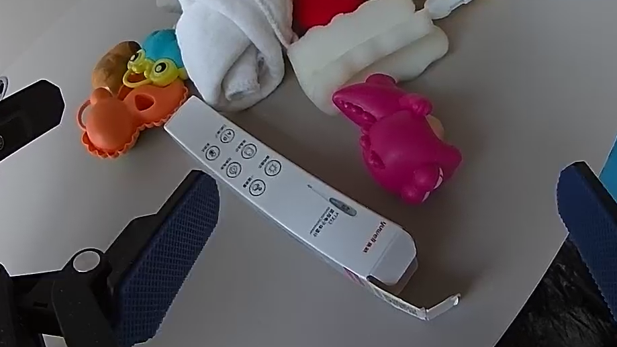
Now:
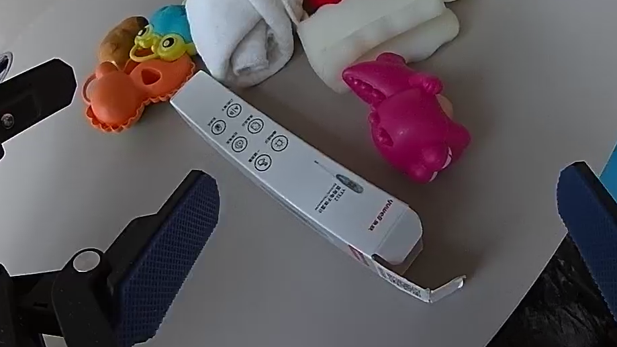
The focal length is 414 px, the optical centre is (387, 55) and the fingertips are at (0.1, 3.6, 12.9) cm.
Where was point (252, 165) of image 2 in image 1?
[247, 189]
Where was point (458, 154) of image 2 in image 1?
[449, 174]
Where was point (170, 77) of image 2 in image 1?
[164, 102]
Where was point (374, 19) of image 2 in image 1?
[363, 39]
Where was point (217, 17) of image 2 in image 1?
[207, 43]
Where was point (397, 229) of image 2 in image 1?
[391, 251]
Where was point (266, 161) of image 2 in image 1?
[260, 186]
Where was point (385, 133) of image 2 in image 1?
[376, 156]
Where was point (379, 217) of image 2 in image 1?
[373, 239]
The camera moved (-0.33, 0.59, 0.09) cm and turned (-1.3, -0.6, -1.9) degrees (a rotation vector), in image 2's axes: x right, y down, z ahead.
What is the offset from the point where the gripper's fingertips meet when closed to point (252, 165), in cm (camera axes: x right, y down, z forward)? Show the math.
Same point in image 1: (247, 189)
Lens distortion: too large to triangulate
Depth ≈ 17.2 cm
Right of the camera ≈ -6.0 cm
Down from the camera ≈ 4.9 cm
From the fingertips = (right, down, depth) − fingertips = (-6.0, 4.9, 17.2) − (0.1, 3.6, 12.9) = (-6.1, 1.3, 4.3) cm
Would closing now pinch that exact spot? no
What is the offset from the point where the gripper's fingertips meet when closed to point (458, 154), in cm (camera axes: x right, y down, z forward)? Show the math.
Same point in image 1: (449, 174)
Lens distortion: too large to triangulate
Depth ≈ 17.4 cm
Right of the camera ≈ 3.1 cm
Down from the camera ≈ 4.3 cm
From the fingertips = (right, down, depth) − fingertips = (3.1, 4.3, 17.4) − (0.1, 3.6, 12.9) = (3.0, 0.7, 4.5) cm
Would closing now pinch that exact spot? no
